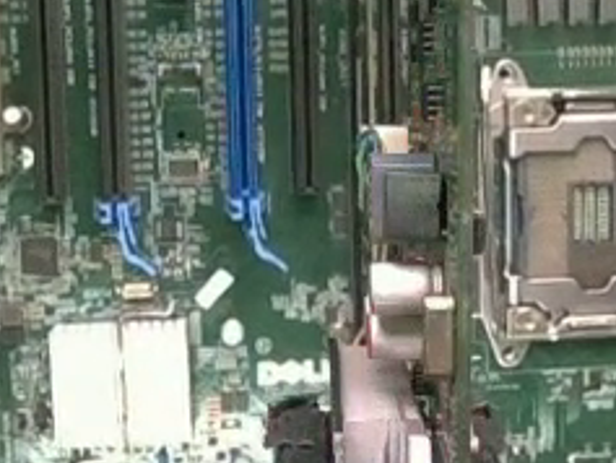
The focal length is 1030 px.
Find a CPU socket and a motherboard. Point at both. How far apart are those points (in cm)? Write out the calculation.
CPU socket: pixel (588, 170), depth ≈ 34.1 cm
Motherboard: pixel (126, 76), depth ≈ 32.8 cm
Gap in the image plane ≈ 15.5 cm
Depth gap = 34.1 - 32.8 = 1.3 cm
Total distance = sqrt(gap in the image plane^2 + depth gap^2) = sqrt(15.5^2 + 1.3^2) = 15.6 cm
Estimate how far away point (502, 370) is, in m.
0.35
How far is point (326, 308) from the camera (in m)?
0.34
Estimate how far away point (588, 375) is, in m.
0.35
